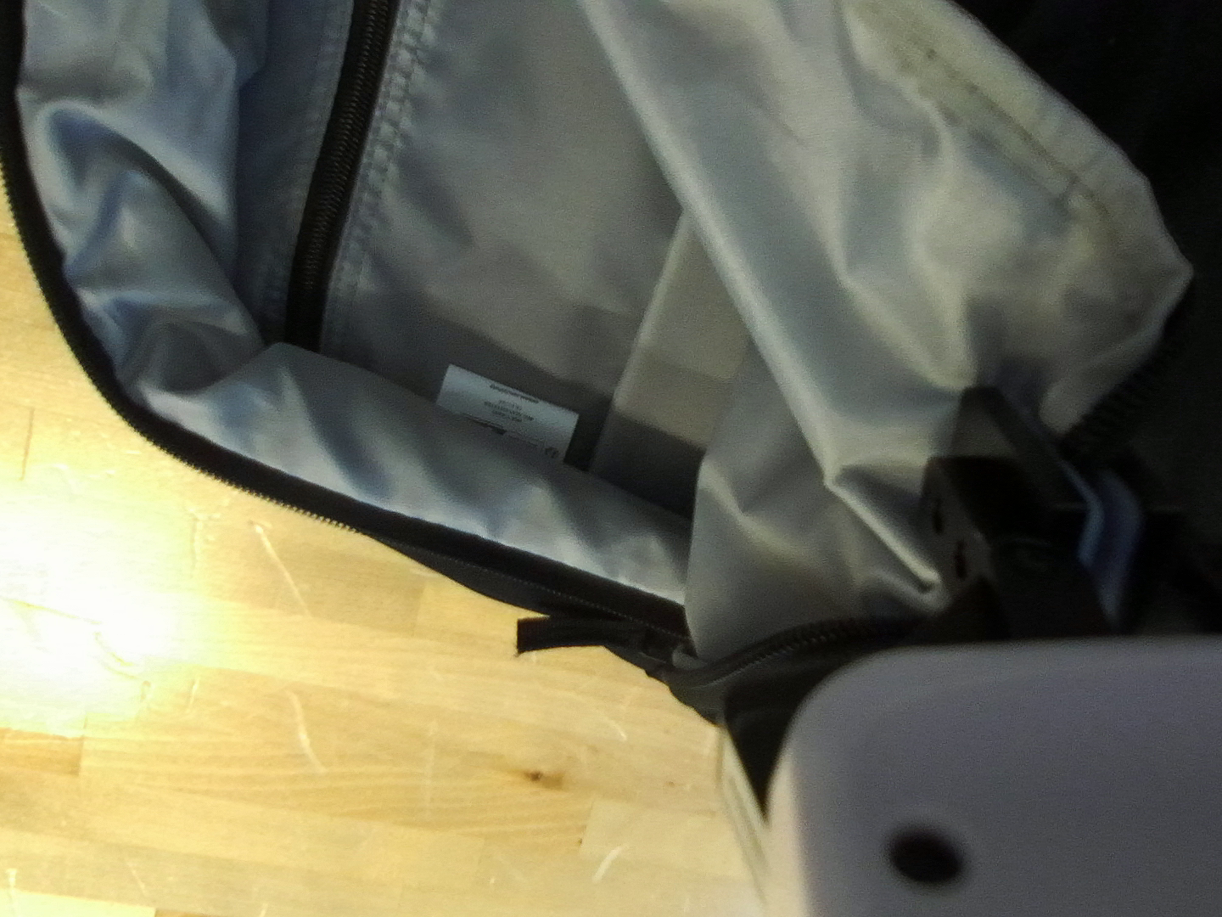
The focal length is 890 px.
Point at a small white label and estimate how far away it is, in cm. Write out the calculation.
Pixel: (506, 413)
Endpoints: (441, 387), (571, 437)
Size in pixels = sqrt((571 - 441)**2 + (437 - 387)**2) = 139 px
Physical size ~ 4.5 cm
Depth = focal length * physical size / size in pixels = 890 * 4.5 / 139 = 28.8 cm
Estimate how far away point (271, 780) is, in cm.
35.7
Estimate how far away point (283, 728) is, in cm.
35.2
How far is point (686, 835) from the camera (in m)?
0.391
